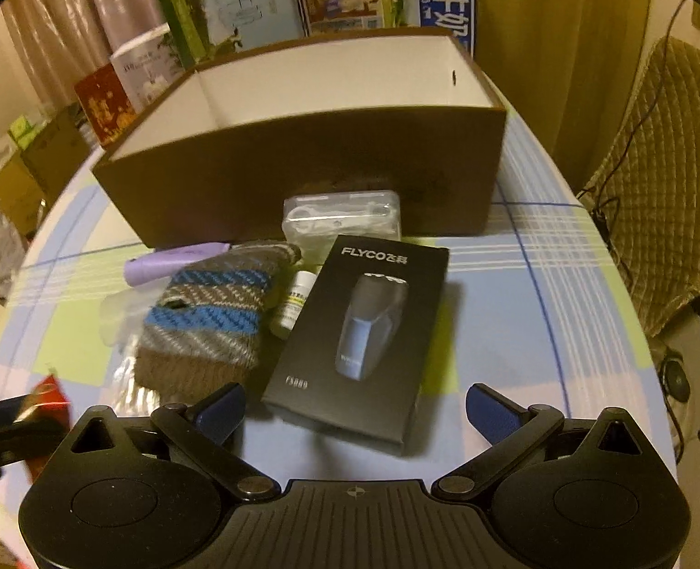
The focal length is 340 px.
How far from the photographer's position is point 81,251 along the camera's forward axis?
1.188ft

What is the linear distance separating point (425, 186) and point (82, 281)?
0.400m

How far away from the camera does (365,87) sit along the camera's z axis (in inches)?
15.75

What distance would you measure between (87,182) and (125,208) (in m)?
0.357

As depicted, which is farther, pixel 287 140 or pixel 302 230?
pixel 302 230

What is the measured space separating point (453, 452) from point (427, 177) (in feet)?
0.606

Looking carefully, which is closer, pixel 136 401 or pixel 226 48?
pixel 136 401

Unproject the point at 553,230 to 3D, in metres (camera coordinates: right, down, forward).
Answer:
(0.186, -0.052, 0.272)

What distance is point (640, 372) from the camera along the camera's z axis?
0.181 meters

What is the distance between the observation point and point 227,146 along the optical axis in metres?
0.219

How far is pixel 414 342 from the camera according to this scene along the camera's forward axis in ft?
0.597

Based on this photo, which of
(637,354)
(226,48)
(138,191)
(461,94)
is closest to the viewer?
(637,354)

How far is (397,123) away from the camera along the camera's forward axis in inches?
7.84

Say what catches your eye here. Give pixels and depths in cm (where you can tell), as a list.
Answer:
- cardboard box (310,170): 23.6 cm
- knit pouch (209,321): 19.9 cm
- black FLYCO box (369,331): 18.9 cm
- small white bottle (294,302)
- checked tablecloth (516,307): 23.4 cm
- clear case (342,213)

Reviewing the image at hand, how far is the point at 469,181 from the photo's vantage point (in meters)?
0.232

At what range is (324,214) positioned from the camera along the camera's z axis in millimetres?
247

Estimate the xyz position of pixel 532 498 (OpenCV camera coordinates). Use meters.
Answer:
(0.033, 0.038, 0.046)

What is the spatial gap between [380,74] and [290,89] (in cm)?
12.1
